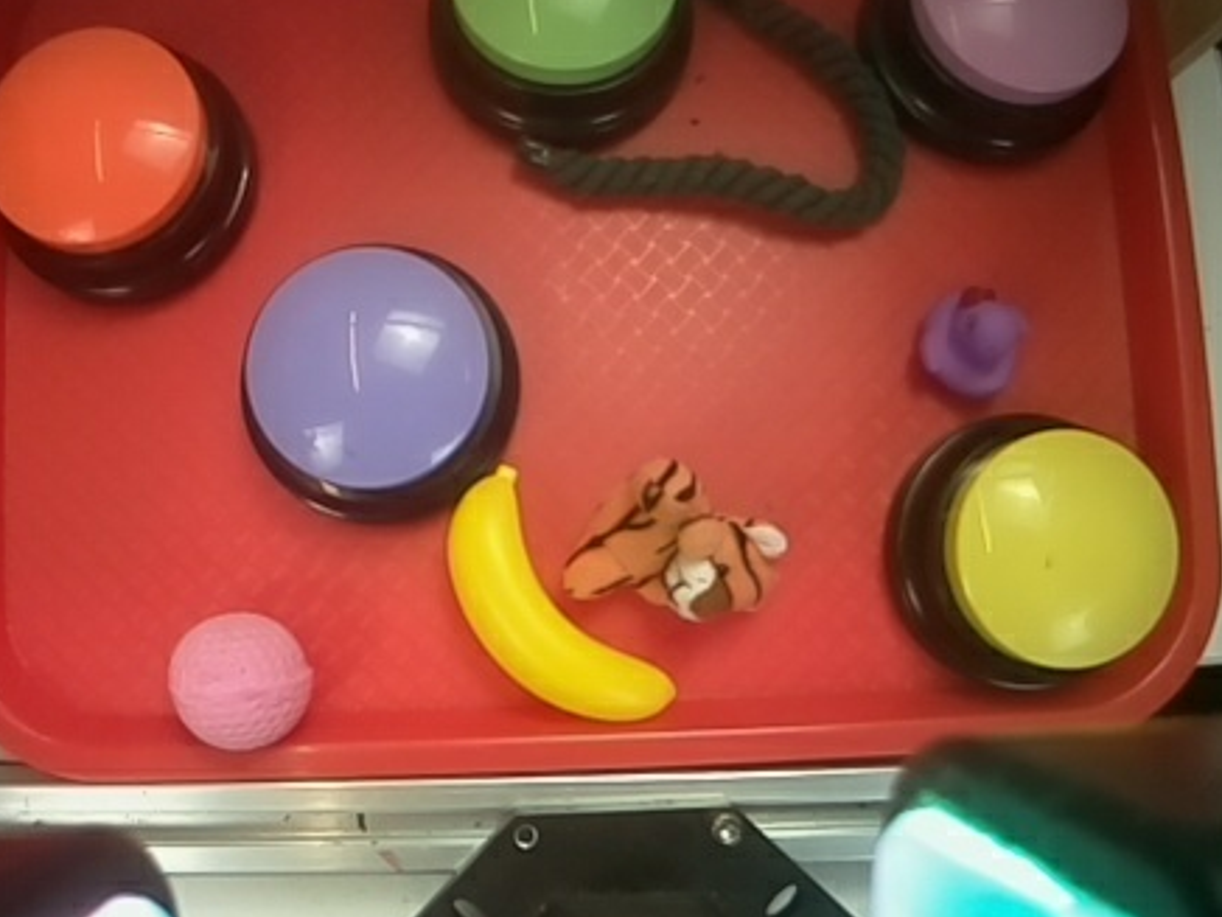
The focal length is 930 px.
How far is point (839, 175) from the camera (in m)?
0.305
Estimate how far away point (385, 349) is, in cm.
26.4
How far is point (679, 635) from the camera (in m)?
0.294
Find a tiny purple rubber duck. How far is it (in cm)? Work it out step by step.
Location: (971, 335)
Edges: (954, 394), (988, 290)
Apparent size = √((988 - 954)² + (394 - 290)²) = 109 px
Real size ≈ 3.3 cm
Distance = focal length × real size / apparent size = 930 × 3.3 / 109 = 28.2 cm
